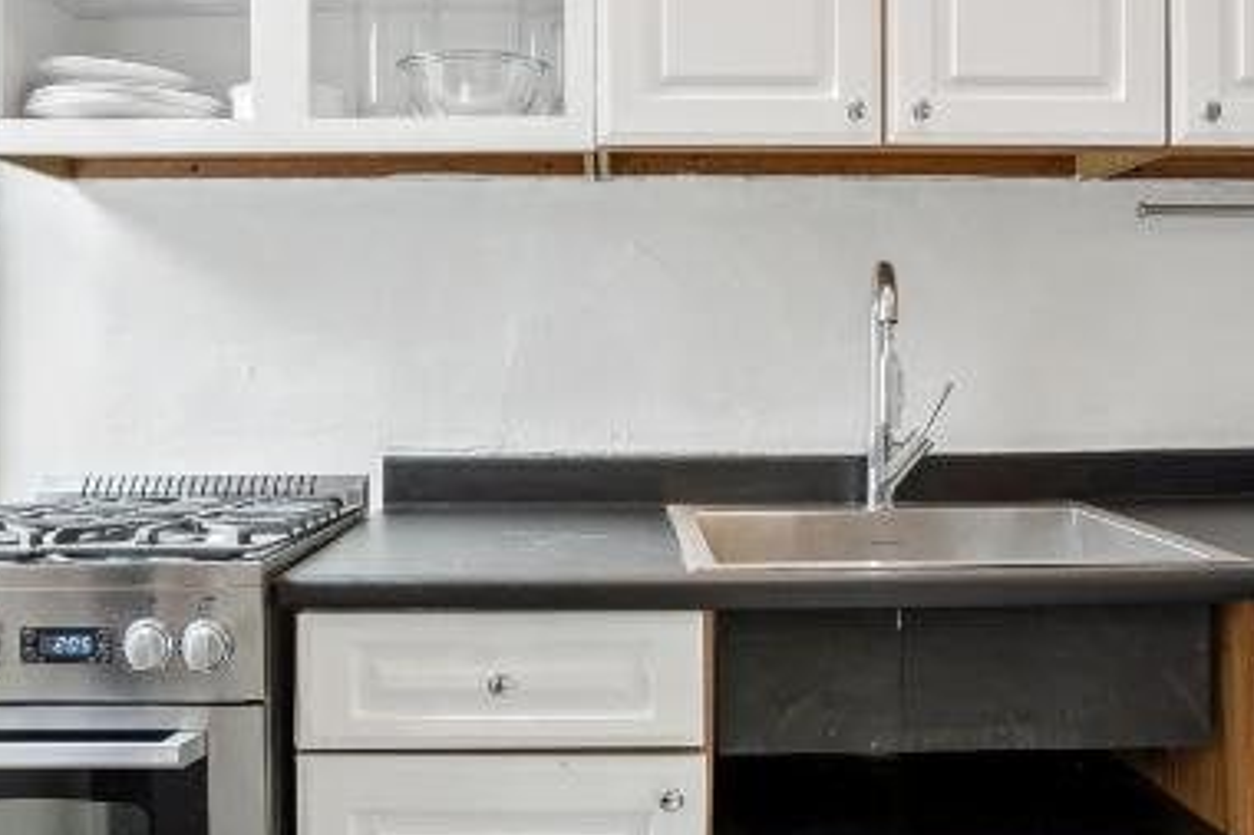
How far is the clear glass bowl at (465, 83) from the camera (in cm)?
200.4
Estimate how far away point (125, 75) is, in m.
2.023
